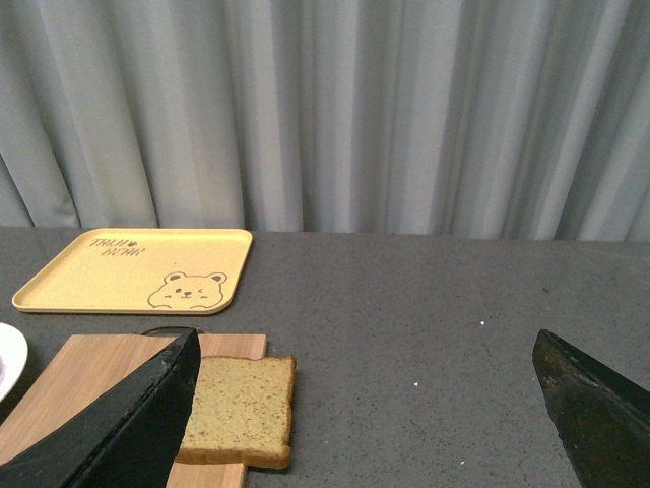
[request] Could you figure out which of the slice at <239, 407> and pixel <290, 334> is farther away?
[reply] pixel <290, 334>
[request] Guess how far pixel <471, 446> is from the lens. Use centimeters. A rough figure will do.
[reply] 38 cm
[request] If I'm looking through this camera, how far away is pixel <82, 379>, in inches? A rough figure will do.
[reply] 17 in
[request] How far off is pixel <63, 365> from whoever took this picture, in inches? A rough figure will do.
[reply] 18 in
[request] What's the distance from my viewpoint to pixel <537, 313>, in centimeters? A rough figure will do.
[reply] 54 cm
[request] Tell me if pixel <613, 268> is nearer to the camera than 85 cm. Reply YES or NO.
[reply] YES
